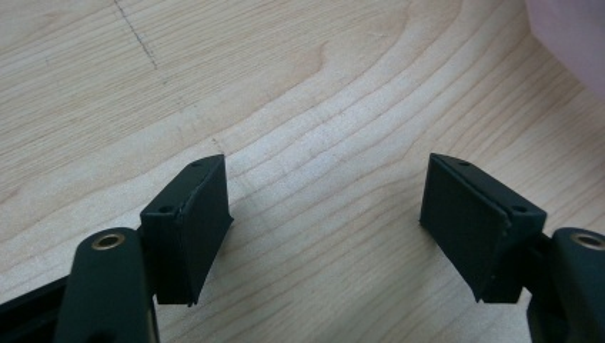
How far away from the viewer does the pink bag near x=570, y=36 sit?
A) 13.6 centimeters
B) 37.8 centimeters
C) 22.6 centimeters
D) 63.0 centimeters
A) 13.6 centimeters

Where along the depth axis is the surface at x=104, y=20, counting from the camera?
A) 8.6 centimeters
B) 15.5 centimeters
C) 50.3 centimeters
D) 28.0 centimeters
B) 15.5 centimeters

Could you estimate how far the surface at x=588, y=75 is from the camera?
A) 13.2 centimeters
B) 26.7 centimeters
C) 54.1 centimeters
A) 13.2 centimeters

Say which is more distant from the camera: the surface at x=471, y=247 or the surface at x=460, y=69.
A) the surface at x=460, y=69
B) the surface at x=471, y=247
A) the surface at x=460, y=69

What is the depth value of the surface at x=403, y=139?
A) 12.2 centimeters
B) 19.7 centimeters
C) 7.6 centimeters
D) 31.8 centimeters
A) 12.2 centimeters

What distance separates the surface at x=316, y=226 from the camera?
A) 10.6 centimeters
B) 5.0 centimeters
A) 10.6 centimeters

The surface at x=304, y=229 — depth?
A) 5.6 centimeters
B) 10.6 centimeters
B) 10.6 centimeters

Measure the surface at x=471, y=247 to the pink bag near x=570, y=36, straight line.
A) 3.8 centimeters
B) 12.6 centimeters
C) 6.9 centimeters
B) 12.6 centimeters

